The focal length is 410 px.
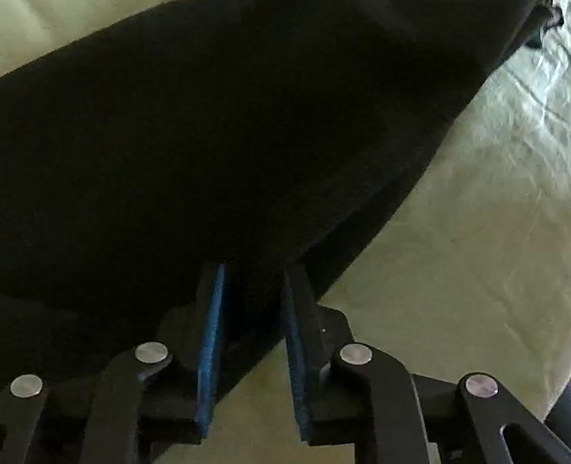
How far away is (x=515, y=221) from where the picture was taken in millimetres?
190

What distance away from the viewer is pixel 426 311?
0.172 metres

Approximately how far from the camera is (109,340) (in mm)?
126

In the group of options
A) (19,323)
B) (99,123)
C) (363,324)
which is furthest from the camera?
(363,324)

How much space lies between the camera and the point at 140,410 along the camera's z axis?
0.066 meters

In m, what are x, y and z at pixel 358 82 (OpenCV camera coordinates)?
(0.031, -0.061, 0.164)

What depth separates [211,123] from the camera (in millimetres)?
151

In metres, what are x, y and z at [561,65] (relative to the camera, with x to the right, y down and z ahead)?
(0.220, -0.118, 0.251)

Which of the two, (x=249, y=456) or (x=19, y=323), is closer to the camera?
(x=19, y=323)

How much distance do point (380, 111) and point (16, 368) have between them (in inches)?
6.63

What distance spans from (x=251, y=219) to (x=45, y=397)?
9.7 centimetres

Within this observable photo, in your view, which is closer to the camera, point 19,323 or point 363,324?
point 19,323

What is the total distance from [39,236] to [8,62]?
92 millimetres

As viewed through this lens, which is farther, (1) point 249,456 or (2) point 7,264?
(1) point 249,456

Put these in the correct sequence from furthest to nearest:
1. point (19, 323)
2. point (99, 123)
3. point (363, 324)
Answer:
point (363, 324) → point (99, 123) → point (19, 323)

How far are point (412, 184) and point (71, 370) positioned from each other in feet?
0.502

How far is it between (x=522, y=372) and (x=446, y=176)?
10.6 cm

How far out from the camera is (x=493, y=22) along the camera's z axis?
16.6 centimetres

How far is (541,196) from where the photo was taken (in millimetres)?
200

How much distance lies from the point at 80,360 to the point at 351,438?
92 mm

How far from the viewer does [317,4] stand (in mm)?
166

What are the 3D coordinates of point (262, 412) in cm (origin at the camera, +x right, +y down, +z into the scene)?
(-0.8, 6.9, 14.8)

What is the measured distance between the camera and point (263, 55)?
0.523 ft
